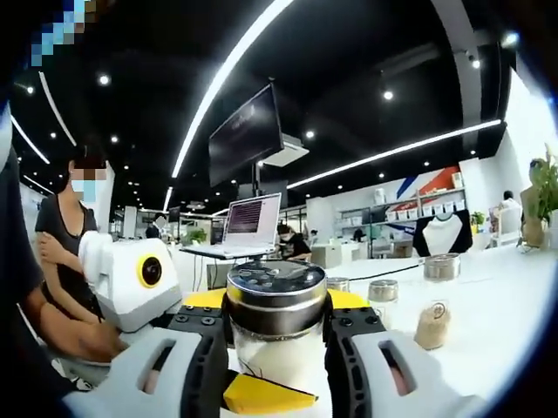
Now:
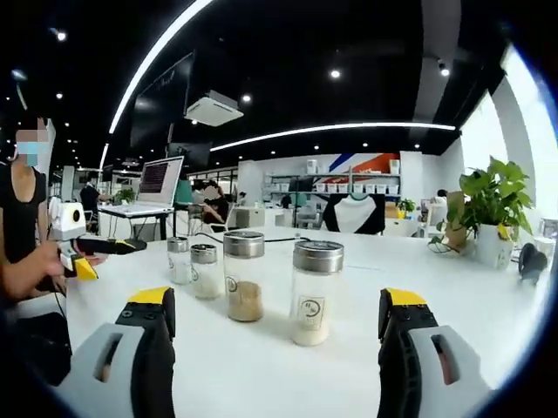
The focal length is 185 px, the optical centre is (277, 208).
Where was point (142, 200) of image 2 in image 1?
[233, 241]
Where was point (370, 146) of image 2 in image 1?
[431, 164]
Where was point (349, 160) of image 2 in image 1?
[414, 183]
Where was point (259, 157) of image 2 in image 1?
[326, 193]
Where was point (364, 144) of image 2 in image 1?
[426, 164]
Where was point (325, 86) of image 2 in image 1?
[381, 110]
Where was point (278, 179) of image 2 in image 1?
[348, 214]
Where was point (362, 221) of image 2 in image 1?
[452, 241]
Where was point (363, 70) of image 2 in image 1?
[409, 85]
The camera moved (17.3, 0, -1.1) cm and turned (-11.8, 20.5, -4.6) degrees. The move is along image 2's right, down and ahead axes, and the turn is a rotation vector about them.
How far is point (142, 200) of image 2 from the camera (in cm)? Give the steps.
Same point in image 1: (233, 241)
Lens distortion: too large to triangulate
Depth ≈ 76.5 cm
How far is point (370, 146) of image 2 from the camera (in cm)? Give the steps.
Same point in image 1: (431, 164)
Lens distortion: too large to triangulate
Depth ≈ 468.7 cm
